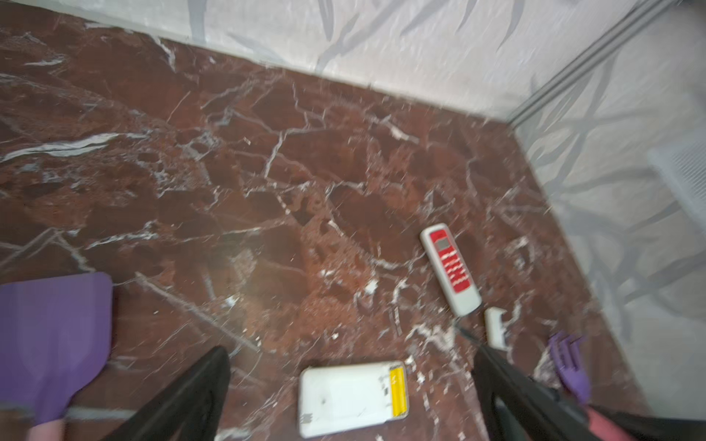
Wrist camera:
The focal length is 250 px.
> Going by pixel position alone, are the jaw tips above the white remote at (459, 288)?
Nope.
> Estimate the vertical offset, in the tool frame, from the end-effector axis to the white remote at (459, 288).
Down by 17.3 cm.
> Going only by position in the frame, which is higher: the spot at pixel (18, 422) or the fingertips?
The fingertips.
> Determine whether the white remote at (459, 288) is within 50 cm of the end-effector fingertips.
Yep.
